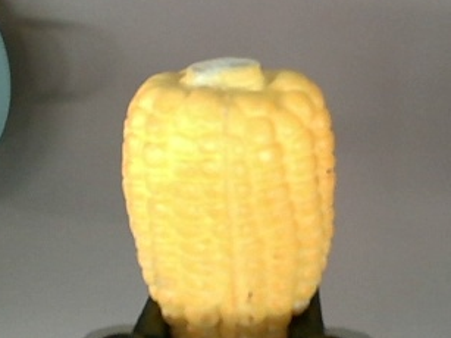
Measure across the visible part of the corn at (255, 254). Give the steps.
Actual size ≈ 4.3 cm
Opposite edges: (138, 254), (326, 254)
Size in pixels = 326 − 138 = 188 px
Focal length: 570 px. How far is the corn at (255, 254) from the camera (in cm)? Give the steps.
Depth = focal length × actual size ÷ size in pixels = 570 × 4.3 ÷ 188 = 13.0 cm
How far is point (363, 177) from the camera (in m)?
0.52
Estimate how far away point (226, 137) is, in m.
0.12
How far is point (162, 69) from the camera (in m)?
0.49
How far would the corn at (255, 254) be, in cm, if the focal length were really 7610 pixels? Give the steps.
Depth = focal length × actual size ÷ size in pixels = 7610 × 4.3 ÷ 188 = 174.1 cm
